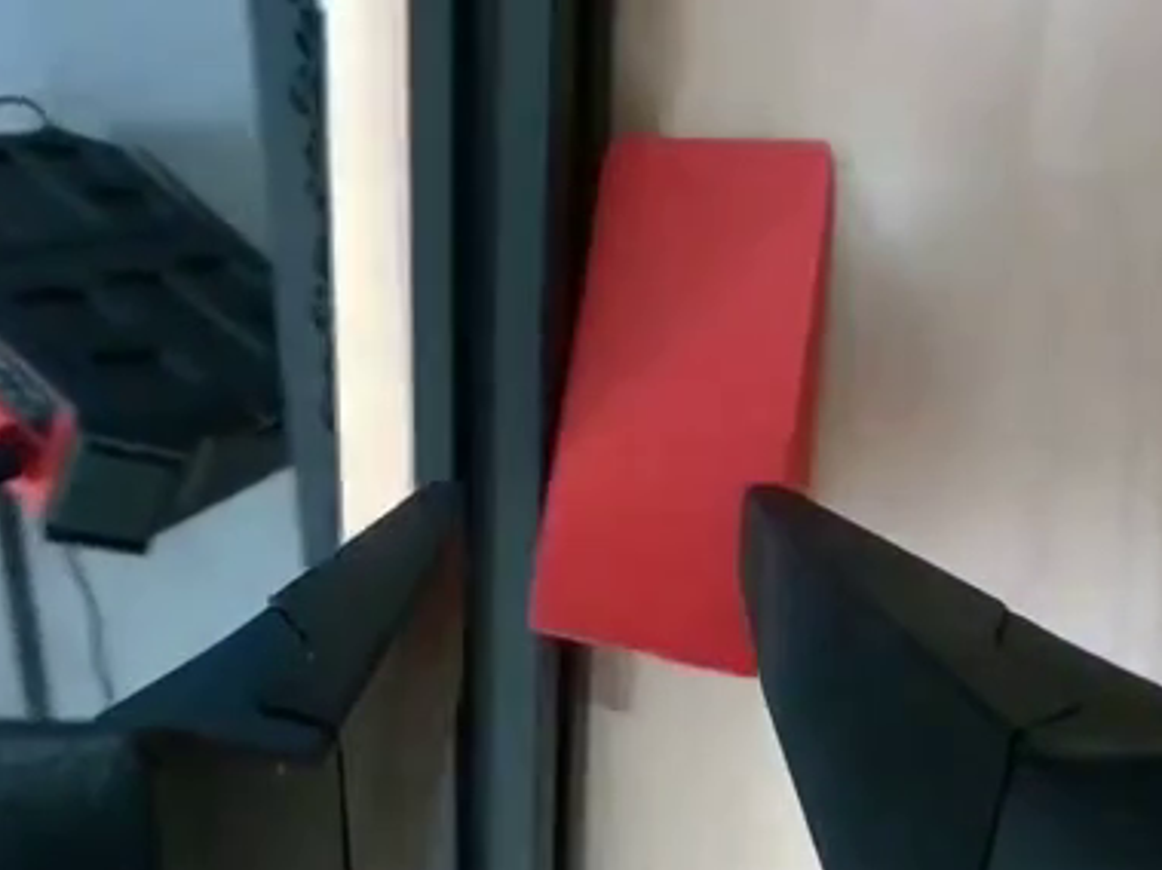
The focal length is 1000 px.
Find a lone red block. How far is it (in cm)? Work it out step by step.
Location: (694, 393)
Edge pixels: (645, 651), (735, 141)
Apparent span = √((735 - 645)² + (651 - 141)²) = 518 px
Actual span ≈ 6.2 cm
Depth = focal length · actual span / apparent span = 1000 · 6.2 / 518 = 12.0 cm
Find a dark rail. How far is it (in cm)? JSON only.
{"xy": [507, 160], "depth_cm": 12.0}
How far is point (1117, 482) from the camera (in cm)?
11.2
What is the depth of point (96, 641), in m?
1.561
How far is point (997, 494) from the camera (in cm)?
11.8
